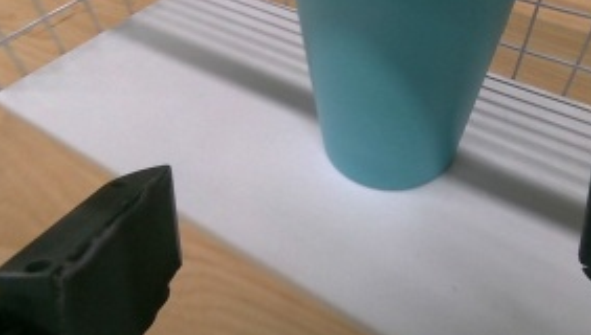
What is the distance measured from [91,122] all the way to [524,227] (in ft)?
0.701

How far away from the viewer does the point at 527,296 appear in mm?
161

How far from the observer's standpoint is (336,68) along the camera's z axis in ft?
0.503

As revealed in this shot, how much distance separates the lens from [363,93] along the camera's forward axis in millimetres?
155

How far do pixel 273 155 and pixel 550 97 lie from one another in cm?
15.0

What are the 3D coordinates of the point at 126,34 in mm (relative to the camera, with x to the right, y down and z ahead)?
(-105, -84, 294)

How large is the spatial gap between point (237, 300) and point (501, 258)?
4.12 inches

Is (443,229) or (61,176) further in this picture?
(61,176)

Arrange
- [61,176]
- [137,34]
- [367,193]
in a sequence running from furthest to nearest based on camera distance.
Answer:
[137,34], [61,176], [367,193]

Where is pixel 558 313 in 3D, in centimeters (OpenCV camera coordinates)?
(9.4, 5.2, 15.6)

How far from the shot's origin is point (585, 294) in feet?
0.521

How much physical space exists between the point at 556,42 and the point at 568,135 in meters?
0.101

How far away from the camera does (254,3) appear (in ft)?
1.013

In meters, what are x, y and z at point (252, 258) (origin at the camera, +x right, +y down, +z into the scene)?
(-0.016, 0.036, 0.184)

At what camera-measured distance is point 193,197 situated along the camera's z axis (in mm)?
205

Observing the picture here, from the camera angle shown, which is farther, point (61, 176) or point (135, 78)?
point (135, 78)

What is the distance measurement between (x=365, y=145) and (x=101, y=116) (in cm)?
14.6

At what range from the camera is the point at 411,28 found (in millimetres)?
128

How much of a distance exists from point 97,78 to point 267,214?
14.1 centimetres

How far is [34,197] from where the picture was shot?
22.8 centimetres

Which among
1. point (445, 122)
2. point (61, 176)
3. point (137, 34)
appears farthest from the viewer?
point (137, 34)

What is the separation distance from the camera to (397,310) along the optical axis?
0.534 feet

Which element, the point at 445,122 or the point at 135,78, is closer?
the point at 445,122
